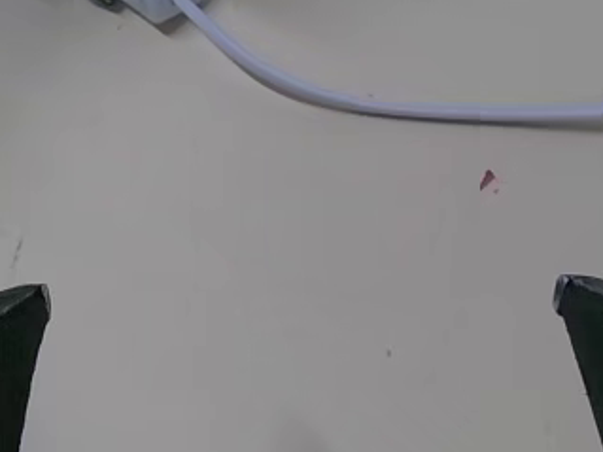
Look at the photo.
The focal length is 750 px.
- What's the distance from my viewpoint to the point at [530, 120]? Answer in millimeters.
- 217 millimeters
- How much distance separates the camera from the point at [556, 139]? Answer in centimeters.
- 21.0 centimeters
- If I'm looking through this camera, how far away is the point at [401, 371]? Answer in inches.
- 7.2 inches
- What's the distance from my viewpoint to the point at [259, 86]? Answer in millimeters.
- 264 millimeters
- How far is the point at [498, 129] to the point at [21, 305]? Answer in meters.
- 0.162 meters
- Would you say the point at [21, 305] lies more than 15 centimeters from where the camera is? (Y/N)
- N
